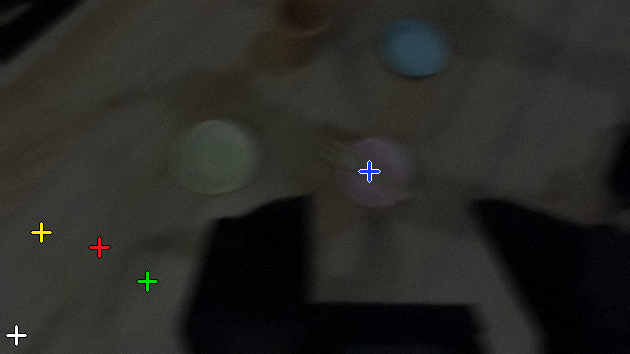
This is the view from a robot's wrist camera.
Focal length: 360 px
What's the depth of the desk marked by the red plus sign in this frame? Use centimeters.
33.6 cm

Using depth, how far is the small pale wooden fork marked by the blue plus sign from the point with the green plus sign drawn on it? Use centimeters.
24.5 cm

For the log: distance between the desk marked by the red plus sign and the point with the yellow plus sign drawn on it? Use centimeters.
5.2 cm

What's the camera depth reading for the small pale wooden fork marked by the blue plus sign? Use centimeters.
38.5 cm

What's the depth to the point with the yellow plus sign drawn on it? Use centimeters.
33.0 cm

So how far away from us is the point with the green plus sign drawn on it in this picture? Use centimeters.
33.6 cm

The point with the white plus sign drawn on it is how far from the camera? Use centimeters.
30.8 cm

